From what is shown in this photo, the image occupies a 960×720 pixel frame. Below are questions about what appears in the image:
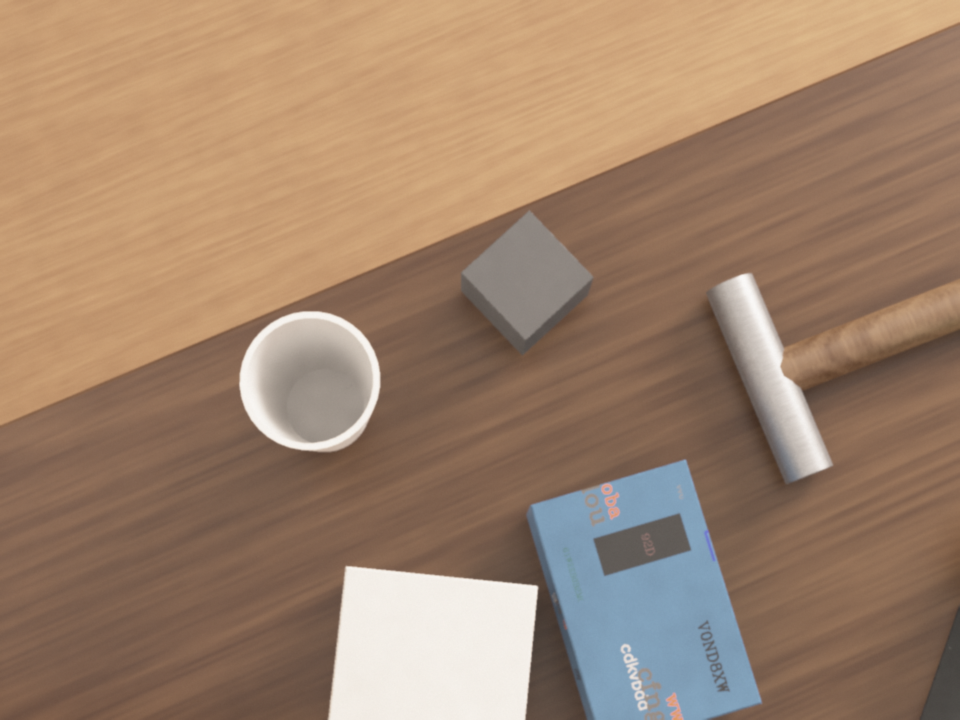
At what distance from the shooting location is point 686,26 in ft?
5.896

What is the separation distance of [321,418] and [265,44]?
897mm

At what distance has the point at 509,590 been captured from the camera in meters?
0.888

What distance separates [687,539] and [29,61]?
1.105 meters

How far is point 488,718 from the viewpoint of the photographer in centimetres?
87.8

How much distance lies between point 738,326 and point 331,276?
0.845 m

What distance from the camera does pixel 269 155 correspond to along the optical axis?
1773 mm

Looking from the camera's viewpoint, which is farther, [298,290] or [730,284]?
[298,290]

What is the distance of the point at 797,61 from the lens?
1792 millimetres

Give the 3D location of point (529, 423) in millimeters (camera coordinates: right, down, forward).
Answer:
(26, 34, 975)

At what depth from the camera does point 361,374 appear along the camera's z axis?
3.072 feet

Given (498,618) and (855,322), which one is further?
(855,322)

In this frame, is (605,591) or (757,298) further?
(757,298)

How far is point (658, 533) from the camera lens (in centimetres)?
90.3

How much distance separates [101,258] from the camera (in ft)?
5.759

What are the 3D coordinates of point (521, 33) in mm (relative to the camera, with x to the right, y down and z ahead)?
(41, -321, 1795)

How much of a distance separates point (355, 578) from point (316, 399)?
123 mm
